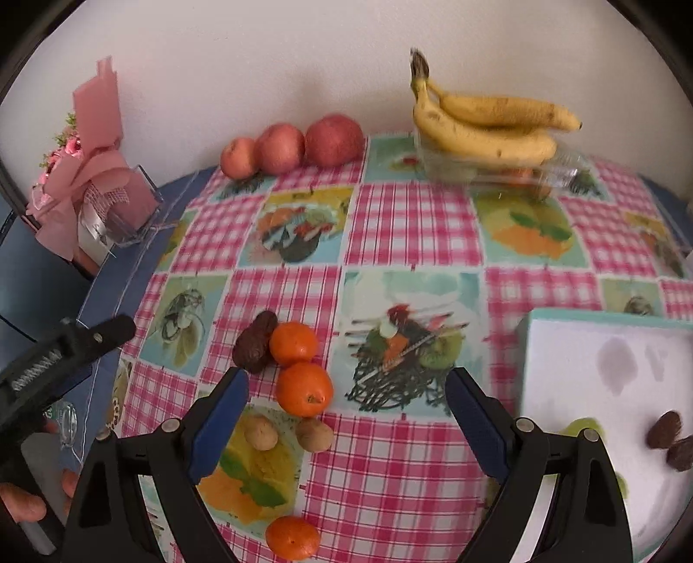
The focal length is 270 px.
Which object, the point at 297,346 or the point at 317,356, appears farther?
the point at 317,356

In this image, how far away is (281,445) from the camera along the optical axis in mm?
172

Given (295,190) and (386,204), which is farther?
(295,190)

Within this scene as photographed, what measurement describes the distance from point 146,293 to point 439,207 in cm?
38.5

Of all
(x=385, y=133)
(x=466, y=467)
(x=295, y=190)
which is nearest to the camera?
(x=466, y=467)

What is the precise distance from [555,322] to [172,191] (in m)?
0.640

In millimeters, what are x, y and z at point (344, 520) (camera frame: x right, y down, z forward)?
(-1, 153, 135)

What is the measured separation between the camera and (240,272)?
0.856ft

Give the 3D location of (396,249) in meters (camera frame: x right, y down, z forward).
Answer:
(0.044, -0.042, 0.226)

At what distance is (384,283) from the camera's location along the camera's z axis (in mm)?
215

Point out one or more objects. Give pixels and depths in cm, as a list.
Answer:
- pink-checked tablecloth (416, 225): 23.4 cm

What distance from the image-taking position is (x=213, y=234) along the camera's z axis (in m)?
0.304

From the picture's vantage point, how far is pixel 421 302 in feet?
0.660

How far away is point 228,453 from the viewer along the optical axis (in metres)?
0.174

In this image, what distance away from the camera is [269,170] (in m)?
0.327

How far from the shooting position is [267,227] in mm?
281

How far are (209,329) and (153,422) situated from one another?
122mm

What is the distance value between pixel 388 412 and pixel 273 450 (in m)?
0.091
